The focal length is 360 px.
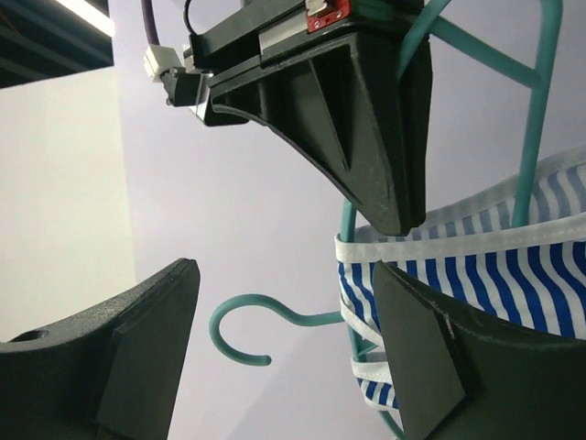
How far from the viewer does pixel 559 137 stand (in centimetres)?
56.7

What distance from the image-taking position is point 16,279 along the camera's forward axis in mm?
771

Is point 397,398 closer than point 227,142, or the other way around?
point 397,398

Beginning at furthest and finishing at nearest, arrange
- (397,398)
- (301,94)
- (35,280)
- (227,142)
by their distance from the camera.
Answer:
(35,280) > (227,142) > (301,94) > (397,398)

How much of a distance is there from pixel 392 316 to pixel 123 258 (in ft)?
2.277

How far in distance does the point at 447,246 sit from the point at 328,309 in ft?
1.646

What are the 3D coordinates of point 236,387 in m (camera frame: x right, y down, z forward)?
(-0.113, 0.325, 0.704)

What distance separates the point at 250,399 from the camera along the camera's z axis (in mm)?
698

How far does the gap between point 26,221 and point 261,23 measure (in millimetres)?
833

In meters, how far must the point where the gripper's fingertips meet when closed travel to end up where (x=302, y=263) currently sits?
0.512

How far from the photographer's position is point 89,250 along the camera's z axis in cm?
72.5

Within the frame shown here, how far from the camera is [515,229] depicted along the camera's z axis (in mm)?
161

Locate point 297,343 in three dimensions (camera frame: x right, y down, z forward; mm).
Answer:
(6, 227, 673)

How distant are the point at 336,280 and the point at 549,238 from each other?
0.497 meters

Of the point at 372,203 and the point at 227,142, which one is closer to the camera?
the point at 372,203

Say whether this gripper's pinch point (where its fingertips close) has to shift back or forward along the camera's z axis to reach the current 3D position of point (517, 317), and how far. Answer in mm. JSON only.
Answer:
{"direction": "forward", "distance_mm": 19}

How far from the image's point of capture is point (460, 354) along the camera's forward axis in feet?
0.243

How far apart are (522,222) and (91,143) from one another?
0.766 metres

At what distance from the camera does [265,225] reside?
0.662 m

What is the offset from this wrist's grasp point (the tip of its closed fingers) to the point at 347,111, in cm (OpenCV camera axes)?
(2.6, -6.4, 0.1)

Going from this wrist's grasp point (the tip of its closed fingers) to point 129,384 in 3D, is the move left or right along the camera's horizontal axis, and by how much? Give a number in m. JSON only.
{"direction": "left", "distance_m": 0.035}

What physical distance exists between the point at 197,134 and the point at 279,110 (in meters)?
0.550

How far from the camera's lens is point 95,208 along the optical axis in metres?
0.717

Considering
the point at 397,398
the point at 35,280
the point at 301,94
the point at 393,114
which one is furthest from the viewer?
the point at 35,280

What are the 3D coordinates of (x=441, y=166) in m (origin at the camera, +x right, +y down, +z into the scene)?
(0.251, -0.094, 0.606)

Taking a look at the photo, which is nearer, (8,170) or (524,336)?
(524,336)

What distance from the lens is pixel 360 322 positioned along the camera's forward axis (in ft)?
0.661
